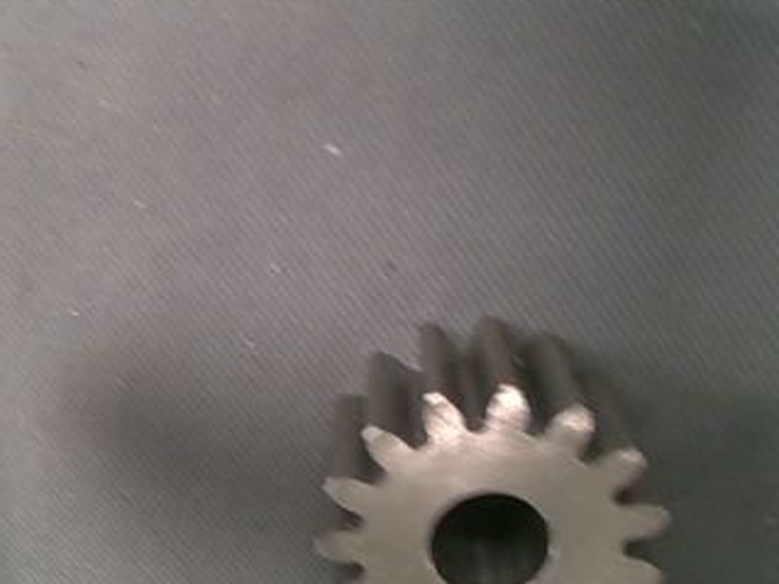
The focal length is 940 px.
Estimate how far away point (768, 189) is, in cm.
12.1
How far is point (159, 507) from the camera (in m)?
0.141
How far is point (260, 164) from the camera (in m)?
0.126
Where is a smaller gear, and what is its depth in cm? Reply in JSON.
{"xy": [492, 531], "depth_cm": 12.7}
